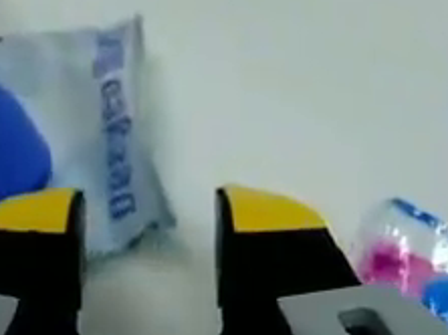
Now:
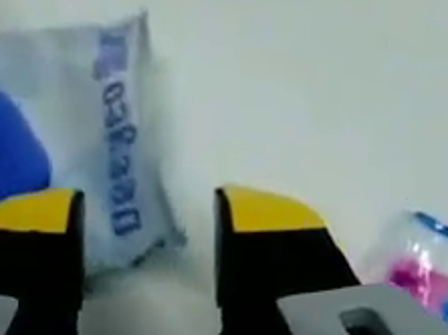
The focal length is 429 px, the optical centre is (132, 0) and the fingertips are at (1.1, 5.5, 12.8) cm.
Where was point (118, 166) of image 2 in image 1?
[114, 155]
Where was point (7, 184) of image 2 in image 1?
[7, 180]
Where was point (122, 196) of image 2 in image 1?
[118, 183]
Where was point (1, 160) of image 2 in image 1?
[3, 154]
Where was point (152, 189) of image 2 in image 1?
[146, 176]
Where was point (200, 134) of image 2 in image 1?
[194, 131]
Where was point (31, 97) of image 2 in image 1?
[33, 96]
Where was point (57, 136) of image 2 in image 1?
[58, 130]
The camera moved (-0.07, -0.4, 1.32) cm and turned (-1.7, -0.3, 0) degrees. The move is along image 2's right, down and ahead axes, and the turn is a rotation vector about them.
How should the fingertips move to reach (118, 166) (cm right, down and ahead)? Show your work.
Same point in image 1: (114, 155)
Lens distortion: small
Without the rotation = (114, 155) rotated by (1.7, 0.3, 0) degrees = (116, 141)
Shift in y = 141 - 166 = -25 px
Pixels from centre = 141 - 0 = 141 px
Depth = (focal length * move down - pixels from centre * move ahead) / shift = (429 * (-0.4) - 141 * 1.32) / (-25) = (-171.6 - 186.12) / (-25) = -357.72 / (-25) = 14.3 cm
Right of the camera ~ -0.5 cm
Down from the camera ~ 5.8 cm
From the fingertips = (right, down, depth) - fingertips = (-0.5, 5.8, 14.3) - (1.1, 5.5, 12.8) = (-1.6, 0.3, 1.5) cm
Between the fingers? no
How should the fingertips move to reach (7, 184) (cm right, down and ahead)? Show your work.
Same point in image 1: (7, 180)
Lens distortion: too large to triangulate
Depth ~ 15.3 cm
Right of the camera ~ -5.0 cm
Down from the camera ~ 7.3 cm
From the fingertips = (right, down, depth) - fingertips = (-5.0, 7.3, 15.3) - (1.1, 5.5, 12.8) = (-6.1, 1.8, 2.5) cm
Between the fingers? no
